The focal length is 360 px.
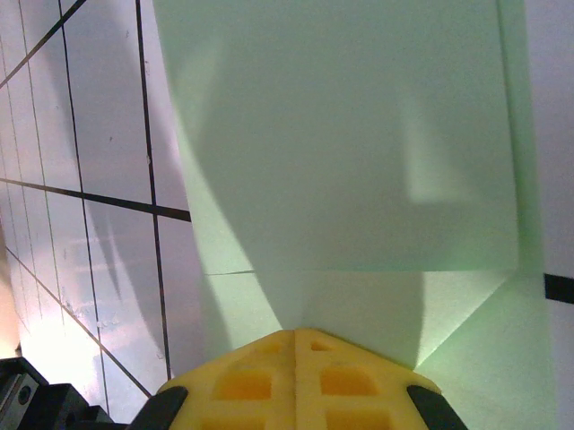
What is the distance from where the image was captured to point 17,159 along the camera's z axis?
357 millimetres

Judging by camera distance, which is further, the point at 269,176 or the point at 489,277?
the point at 269,176

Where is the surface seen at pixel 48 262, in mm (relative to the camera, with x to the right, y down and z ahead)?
(-214, 40, 316)

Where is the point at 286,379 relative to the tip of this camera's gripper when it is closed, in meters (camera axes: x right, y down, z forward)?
(-0.002, -0.004, -0.027)

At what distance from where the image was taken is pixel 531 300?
0.185 feet

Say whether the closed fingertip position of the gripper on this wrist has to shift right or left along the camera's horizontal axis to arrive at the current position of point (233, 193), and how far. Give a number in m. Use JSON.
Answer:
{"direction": "left", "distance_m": 0.018}

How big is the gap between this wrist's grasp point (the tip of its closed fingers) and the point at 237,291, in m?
0.03

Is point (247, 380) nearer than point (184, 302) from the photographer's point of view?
Yes

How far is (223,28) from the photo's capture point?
0.328ft

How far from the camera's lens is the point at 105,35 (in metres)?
0.16

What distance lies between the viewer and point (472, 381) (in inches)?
2.54

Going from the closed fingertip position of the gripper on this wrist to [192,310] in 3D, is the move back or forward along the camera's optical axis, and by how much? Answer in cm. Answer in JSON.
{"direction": "forward", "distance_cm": 4.4}

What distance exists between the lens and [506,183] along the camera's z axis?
0.06 meters

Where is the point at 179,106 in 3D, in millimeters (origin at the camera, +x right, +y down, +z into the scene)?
(-37, -39, 121)

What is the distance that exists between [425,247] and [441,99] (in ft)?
0.09

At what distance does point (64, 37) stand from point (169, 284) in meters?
0.17

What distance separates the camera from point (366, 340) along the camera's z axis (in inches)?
3.18

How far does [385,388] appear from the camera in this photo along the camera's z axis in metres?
0.06

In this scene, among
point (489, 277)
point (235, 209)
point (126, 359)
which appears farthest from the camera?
point (126, 359)

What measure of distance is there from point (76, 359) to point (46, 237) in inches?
4.30

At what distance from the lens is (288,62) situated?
0.09m

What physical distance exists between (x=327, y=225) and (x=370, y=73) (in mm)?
34

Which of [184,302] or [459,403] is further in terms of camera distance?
[184,302]

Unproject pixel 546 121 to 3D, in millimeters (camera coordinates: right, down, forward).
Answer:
(39, -14, 52)

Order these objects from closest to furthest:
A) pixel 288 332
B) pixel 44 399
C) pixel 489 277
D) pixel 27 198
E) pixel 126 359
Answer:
pixel 489 277, pixel 288 332, pixel 44 399, pixel 126 359, pixel 27 198

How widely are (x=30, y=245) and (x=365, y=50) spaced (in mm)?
423

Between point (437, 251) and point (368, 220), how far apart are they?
1.6 centimetres
